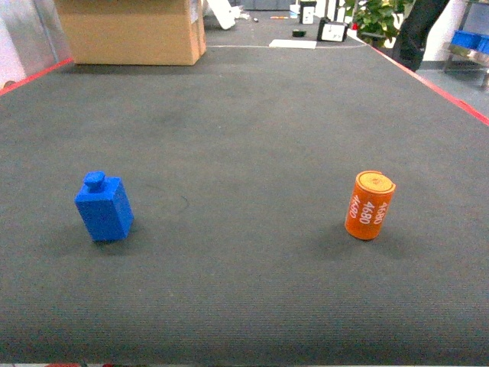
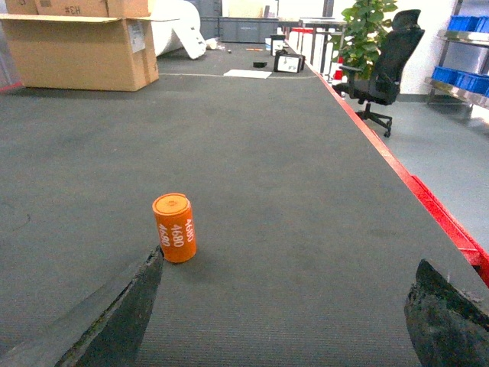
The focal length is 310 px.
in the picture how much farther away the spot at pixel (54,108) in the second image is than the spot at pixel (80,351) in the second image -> 0.903 metres
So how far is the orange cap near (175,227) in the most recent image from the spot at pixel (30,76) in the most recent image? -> 1.185 metres
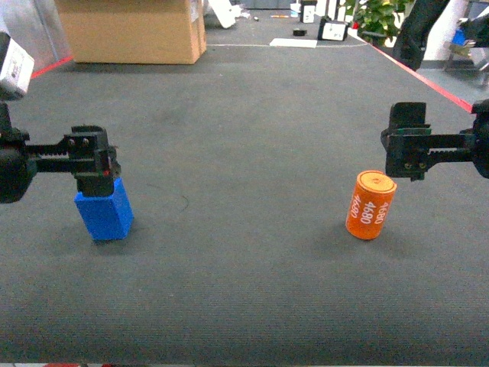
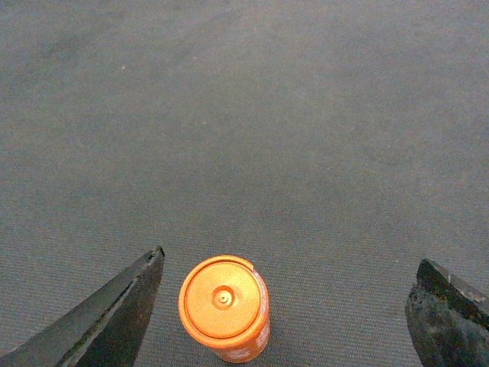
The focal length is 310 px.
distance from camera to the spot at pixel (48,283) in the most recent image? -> 0.250 metres
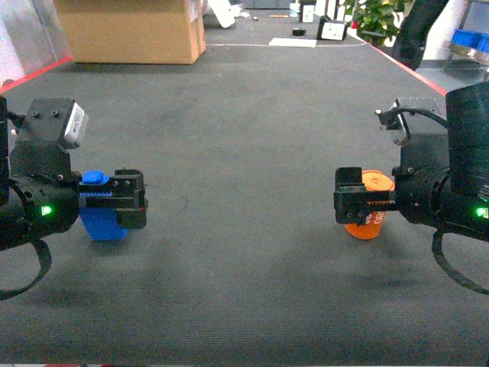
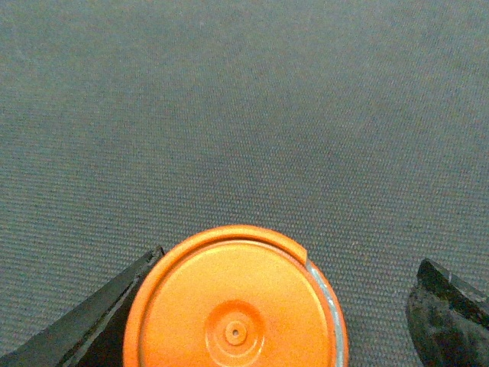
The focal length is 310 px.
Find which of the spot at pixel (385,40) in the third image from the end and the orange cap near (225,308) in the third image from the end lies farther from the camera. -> the spot at pixel (385,40) in the third image from the end
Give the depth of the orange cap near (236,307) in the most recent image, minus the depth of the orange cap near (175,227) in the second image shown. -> -0.297 metres
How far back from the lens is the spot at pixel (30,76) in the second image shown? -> 1.156 metres
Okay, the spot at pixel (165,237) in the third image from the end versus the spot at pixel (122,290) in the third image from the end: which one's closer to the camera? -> the spot at pixel (122,290) in the third image from the end
